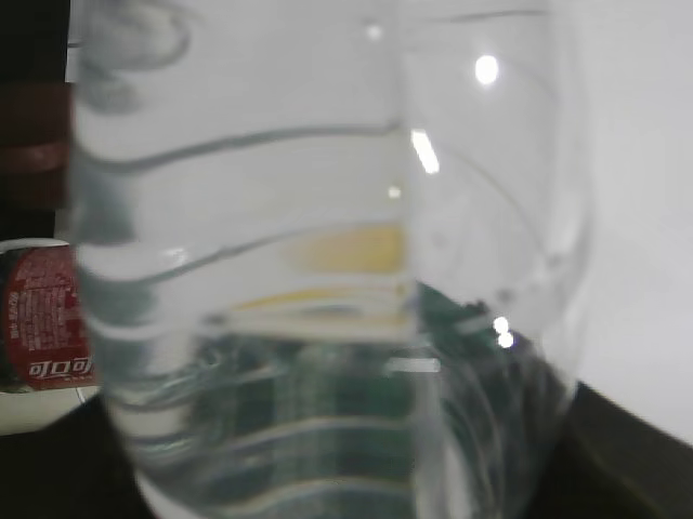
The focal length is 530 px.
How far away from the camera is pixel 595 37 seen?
407mm

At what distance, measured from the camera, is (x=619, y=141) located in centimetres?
40.7

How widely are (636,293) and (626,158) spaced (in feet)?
0.338

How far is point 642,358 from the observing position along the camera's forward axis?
0.406 m

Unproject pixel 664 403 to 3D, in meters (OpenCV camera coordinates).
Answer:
(0.239, 0.124, 0.406)

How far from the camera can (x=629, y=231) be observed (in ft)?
1.334

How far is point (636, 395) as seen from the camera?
408mm

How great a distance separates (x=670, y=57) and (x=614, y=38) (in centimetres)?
4.4

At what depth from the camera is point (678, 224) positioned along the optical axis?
1.314ft

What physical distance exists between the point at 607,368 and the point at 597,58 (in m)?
0.236

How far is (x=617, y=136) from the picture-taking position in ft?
1.335

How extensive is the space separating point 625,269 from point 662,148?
3.73 inches

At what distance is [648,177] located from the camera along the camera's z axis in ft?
1.324

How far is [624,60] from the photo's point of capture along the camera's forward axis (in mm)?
405

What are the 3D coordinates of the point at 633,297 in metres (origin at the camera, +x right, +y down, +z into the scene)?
(0.216, 0.044, 0.407)

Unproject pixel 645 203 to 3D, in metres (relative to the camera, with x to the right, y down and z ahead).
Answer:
(0.224, -0.027, 0.404)
